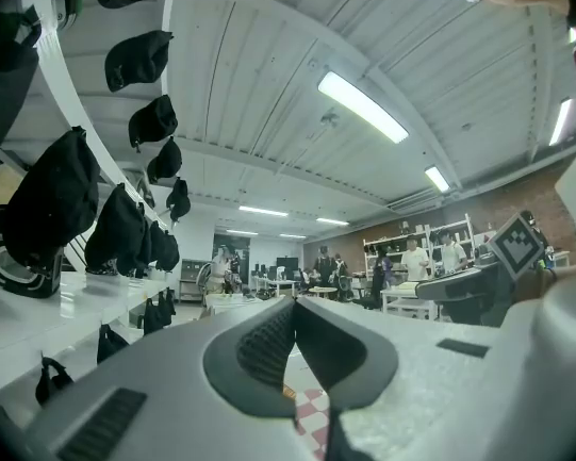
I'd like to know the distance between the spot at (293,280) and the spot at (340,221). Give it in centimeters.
Straight line: 222.7 cm.
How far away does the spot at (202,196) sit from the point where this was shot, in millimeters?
3734 mm.
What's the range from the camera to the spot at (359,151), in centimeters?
The camera is 219.6 cm from the spot at (359,151).
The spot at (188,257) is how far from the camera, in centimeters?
Close to 411.2 cm.
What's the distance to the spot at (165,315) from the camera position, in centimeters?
83.5 cm, roughly.
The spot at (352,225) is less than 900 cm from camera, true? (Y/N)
Y
